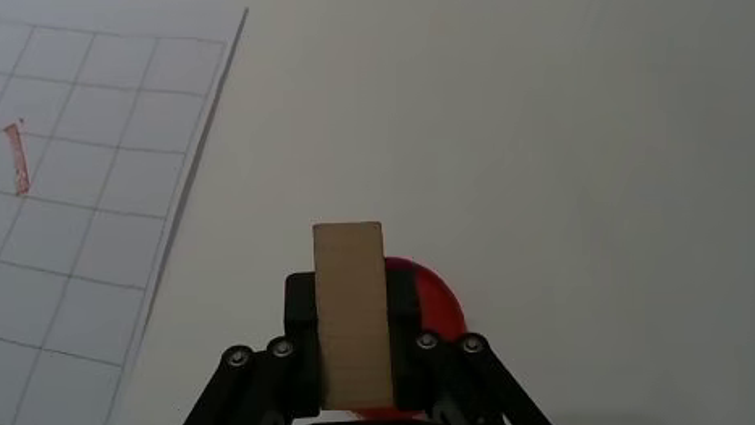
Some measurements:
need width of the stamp Approximately 17 mm.
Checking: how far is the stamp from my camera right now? Approximately 160 mm.
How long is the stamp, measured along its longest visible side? Approximately 46 mm.
